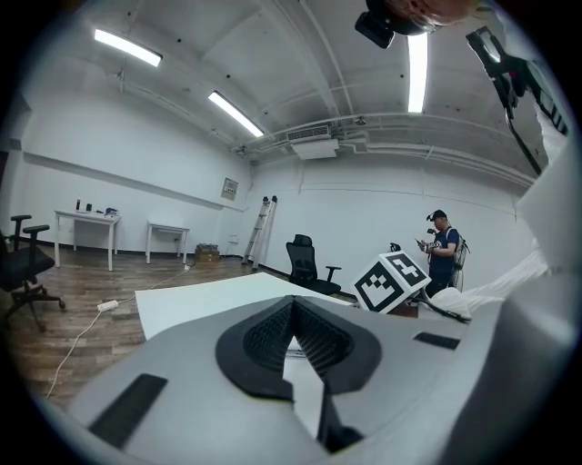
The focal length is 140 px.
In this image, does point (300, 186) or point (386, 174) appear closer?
point (386, 174)

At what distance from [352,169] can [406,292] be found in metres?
3.045

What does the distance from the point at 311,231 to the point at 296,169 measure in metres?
1.642

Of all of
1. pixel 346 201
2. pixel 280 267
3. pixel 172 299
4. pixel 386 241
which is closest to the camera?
pixel 172 299

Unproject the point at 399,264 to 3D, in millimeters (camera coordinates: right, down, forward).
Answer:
(149, 47, 159)

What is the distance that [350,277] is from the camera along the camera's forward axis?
93.67 inches

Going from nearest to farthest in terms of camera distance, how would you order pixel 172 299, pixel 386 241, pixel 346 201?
pixel 172 299, pixel 386 241, pixel 346 201

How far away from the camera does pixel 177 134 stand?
201.5 centimetres

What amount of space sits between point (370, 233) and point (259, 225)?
99.37 inches

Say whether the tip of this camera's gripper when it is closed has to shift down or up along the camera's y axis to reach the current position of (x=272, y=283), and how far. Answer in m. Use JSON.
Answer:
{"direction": "down", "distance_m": 0.197}

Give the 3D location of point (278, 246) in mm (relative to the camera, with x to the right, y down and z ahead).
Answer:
(-319, 371, 3232)

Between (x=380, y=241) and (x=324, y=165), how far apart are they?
201.7 cm

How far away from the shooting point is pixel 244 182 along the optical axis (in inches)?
148.40

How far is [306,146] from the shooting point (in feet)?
8.126

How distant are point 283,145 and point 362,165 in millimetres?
1840

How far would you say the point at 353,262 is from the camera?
239.1 centimetres

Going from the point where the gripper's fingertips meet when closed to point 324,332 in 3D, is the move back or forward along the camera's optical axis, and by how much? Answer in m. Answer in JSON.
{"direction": "back", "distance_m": 0.033}

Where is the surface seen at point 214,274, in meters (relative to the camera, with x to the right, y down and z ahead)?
(-1.439, 0.810, 2.274)

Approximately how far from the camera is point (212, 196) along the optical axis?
3054mm

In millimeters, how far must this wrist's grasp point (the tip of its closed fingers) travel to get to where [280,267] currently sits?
3145

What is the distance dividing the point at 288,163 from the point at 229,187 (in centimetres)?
171.2

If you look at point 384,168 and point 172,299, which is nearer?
point 172,299

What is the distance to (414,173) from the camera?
1.972 meters

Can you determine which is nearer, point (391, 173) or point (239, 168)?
point (391, 173)

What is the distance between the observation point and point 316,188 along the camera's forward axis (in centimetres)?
295.2

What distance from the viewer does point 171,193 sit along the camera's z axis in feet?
7.490

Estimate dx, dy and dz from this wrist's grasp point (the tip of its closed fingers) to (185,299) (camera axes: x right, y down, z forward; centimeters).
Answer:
(-32.8, 15.1, 21.4)
